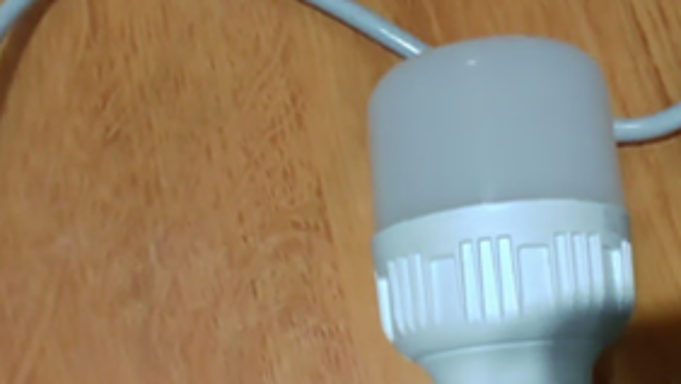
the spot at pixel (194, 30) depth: 0.328 meters
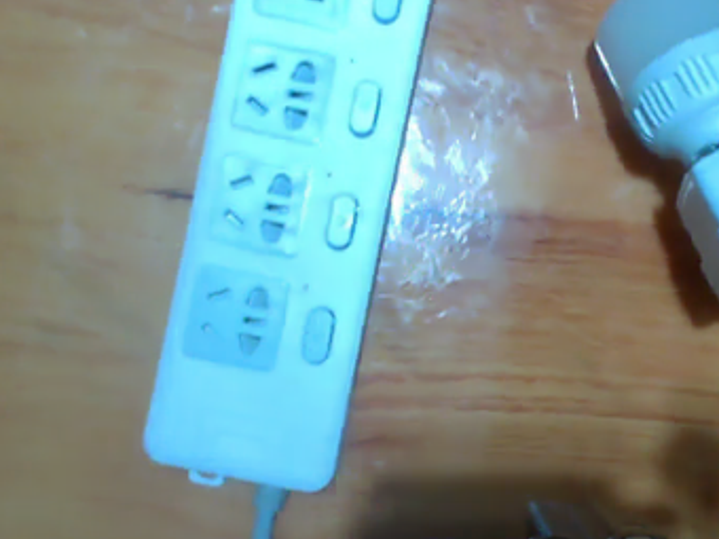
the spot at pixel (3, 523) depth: 0.366 meters
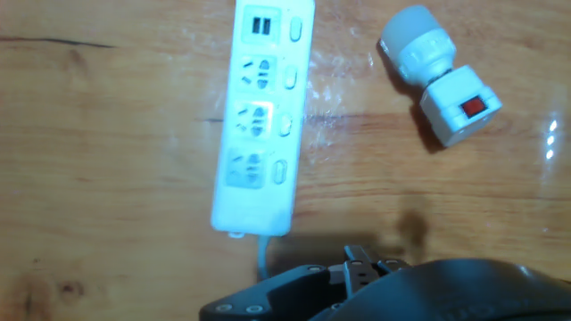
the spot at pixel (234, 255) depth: 0.384 meters
